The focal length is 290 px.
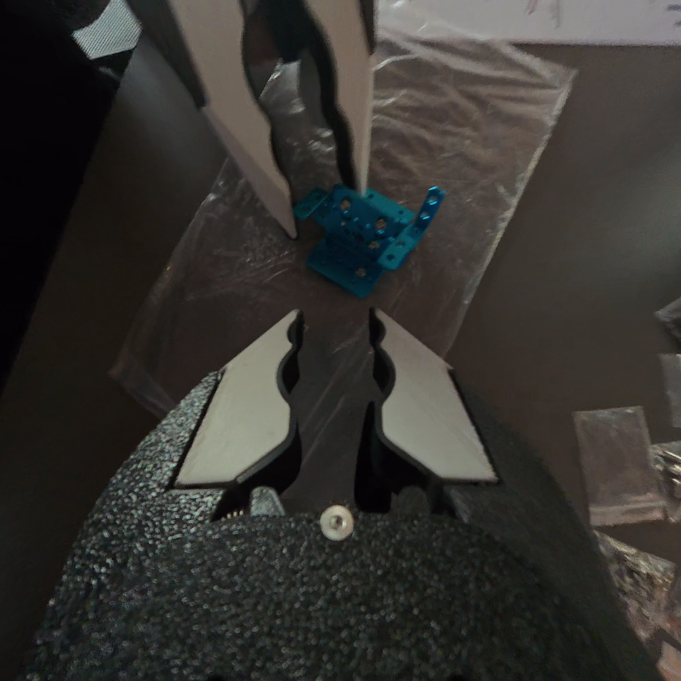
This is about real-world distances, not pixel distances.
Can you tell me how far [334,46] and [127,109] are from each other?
6.21 inches

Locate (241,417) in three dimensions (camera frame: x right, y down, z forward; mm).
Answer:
(-27, 21, 77)

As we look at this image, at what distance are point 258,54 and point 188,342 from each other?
6.39 inches

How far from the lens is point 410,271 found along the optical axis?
17.2 cm

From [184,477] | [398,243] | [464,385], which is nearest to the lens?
[184,477]

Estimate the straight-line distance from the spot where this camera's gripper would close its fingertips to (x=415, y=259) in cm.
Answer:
6.1

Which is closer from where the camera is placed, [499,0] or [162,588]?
[162,588]

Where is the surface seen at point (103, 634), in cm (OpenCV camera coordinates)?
(-3.3, 4.1, 4.0)

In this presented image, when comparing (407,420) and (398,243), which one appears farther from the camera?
(398,243)

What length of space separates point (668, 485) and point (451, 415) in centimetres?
17.5

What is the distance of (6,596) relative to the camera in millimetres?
157

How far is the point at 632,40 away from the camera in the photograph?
18.3 centimetres

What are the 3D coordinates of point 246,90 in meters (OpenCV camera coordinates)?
(-0.038, -0.100, 0.115)

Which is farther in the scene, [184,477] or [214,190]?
[214,190]

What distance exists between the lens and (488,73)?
0.604ft

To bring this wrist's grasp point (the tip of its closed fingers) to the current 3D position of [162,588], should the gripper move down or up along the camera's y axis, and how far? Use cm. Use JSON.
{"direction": "down", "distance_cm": 5.3}

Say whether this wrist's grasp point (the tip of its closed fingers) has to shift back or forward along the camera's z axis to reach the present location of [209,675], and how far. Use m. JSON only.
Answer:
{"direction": "back", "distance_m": 0.116}

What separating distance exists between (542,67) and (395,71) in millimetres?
94

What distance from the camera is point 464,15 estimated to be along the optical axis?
0.619ft

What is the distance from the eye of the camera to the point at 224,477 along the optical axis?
0.063 metres

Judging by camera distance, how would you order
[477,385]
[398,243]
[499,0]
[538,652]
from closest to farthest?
[538,652]
[398,243]
[477,385]
[499,0]

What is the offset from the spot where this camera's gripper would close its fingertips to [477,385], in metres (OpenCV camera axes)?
(0.079, 0.041, 0.012)

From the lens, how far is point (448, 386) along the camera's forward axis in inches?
3.43

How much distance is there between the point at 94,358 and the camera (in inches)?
6.74

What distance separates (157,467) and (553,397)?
189 millimetres

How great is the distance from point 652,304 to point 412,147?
6.67 inches

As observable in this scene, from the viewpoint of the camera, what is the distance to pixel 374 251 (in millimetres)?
161
